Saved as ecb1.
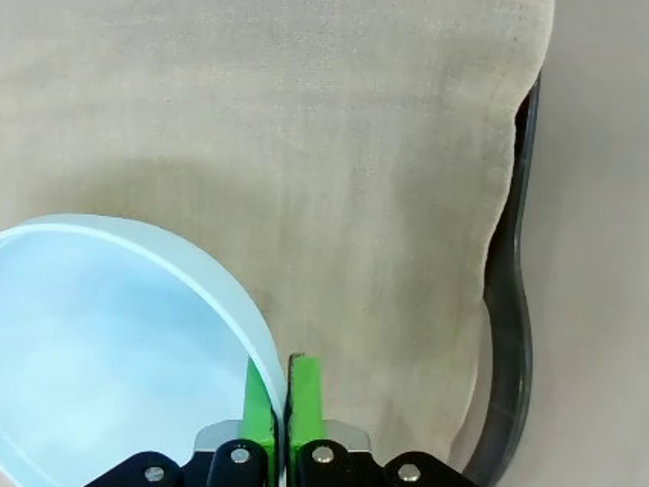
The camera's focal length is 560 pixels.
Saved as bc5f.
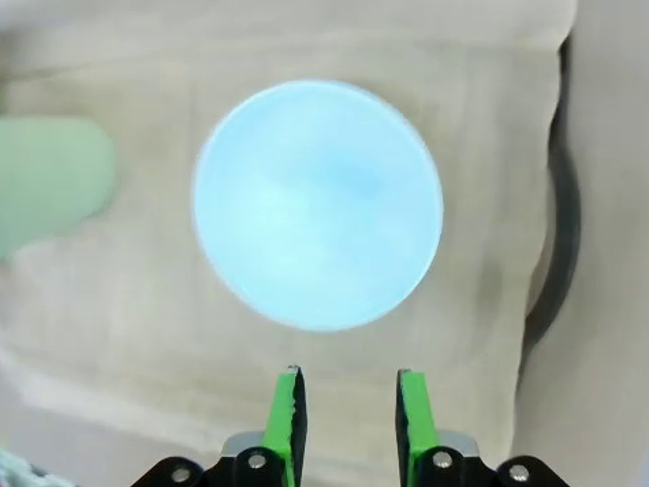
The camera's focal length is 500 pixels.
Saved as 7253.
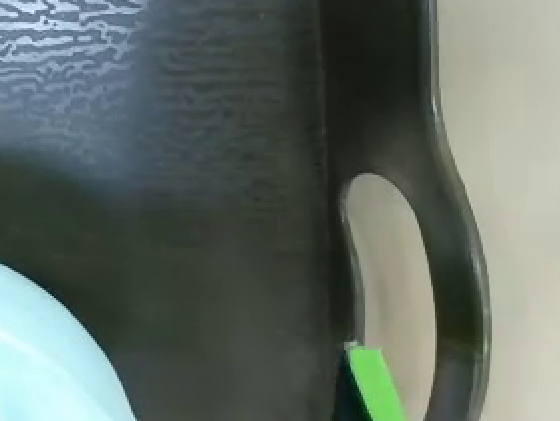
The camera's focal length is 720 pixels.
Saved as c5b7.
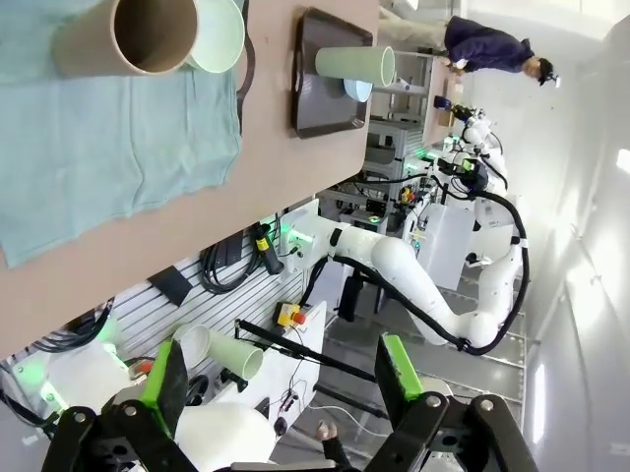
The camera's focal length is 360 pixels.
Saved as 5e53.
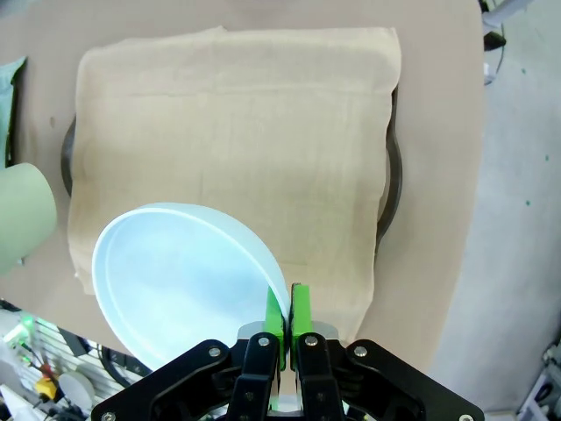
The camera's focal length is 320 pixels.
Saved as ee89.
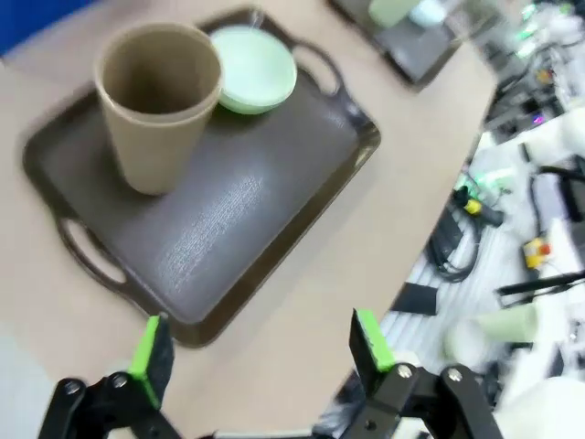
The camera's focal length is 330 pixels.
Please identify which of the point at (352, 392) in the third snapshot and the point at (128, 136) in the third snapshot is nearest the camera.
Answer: point at (352, 392) in the third snapshot
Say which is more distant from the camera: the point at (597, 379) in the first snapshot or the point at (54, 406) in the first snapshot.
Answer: point at (597, 379) in the first snapshot
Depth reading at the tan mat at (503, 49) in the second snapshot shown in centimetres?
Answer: 22.1
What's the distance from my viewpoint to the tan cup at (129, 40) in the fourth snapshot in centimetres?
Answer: 29.2
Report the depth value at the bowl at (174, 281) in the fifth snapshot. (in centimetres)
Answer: 16.8
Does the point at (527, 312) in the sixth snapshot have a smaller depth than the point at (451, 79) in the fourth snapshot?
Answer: Yes.
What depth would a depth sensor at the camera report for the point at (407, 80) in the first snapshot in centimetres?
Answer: 15.4
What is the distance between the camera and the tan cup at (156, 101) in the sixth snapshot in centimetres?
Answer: 27.4
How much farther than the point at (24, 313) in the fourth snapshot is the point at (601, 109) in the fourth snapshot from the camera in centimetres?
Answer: 248.3
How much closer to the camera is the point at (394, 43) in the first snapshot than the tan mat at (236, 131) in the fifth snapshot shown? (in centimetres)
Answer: 19.6
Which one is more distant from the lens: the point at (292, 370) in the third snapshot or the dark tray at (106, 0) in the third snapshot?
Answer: point at (292, 370) in the third snapshot
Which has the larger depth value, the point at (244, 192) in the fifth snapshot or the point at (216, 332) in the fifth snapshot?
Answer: point at (244, 192) in the fifth snapshot
